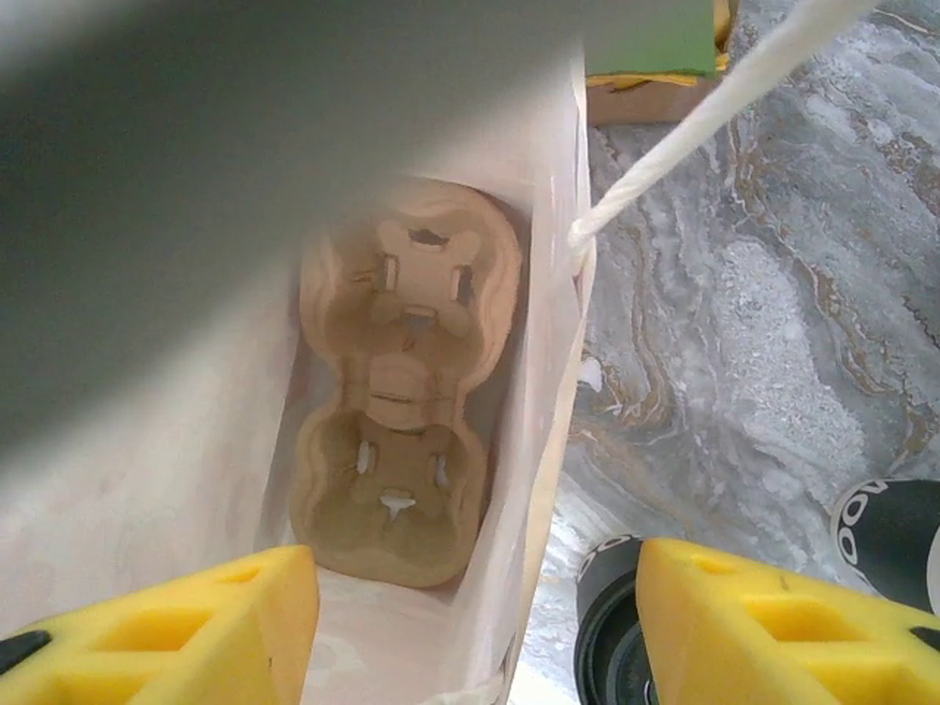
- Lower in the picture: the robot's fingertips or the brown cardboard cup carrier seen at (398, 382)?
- the robot's fingertips
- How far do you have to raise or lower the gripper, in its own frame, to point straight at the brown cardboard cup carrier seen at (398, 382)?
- 6.6 cm down
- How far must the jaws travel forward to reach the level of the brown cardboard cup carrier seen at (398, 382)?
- 18.9 cm
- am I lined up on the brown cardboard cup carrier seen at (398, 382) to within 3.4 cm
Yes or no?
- no
